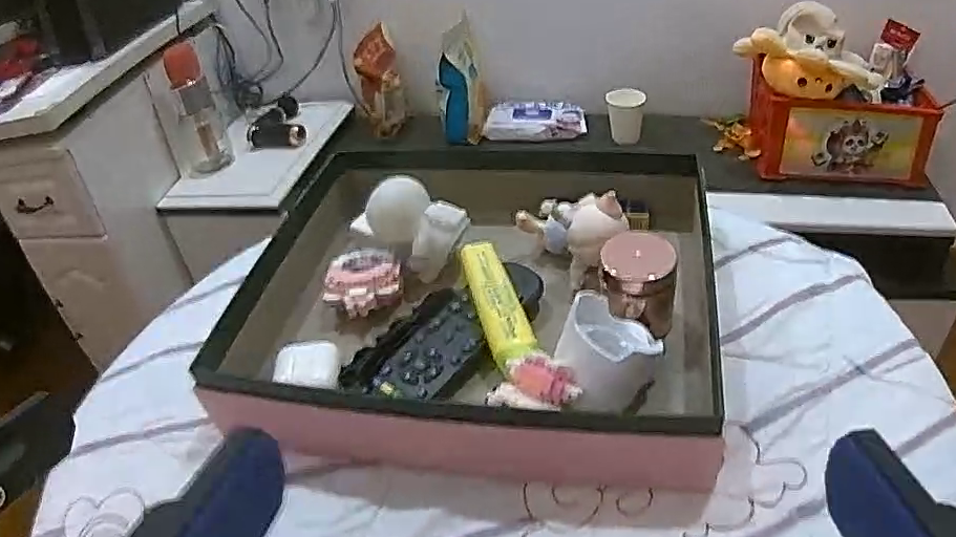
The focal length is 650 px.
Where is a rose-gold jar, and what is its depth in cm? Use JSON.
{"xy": [640, 279], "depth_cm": 35.7}
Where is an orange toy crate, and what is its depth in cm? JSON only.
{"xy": [848, 132], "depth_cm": 101.9}
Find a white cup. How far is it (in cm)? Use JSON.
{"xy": [607, 347], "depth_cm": 33.2}
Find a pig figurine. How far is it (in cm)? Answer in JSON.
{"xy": [591, 221], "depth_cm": 40.3}
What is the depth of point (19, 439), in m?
0.112
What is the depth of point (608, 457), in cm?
29.6
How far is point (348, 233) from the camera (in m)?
0.494
